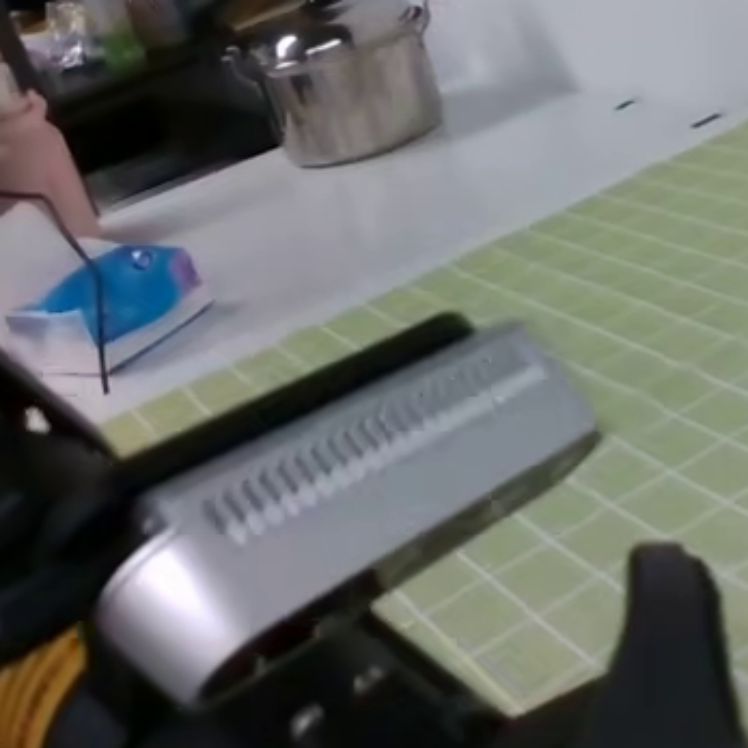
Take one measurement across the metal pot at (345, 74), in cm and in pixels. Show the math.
Real size ≈ 17.6 cm
Opposite edges: (337, 2), (364, 157)
Size in pixels = √((364 - 337)² + (157 - 2)²) = 157 px
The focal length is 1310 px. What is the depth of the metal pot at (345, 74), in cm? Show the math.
Distance from the camera = focal length · real size / size in pixels = 1310 · 17.6 / 157 = 146.9 cm
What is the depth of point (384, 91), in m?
1.453
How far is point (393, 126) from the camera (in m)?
1.471
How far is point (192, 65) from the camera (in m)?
1.955
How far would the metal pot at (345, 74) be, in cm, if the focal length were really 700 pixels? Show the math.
Distance from the camera = focal length · real size / size in pixels = 700 · 17.6 / 157 = 78.5 cm
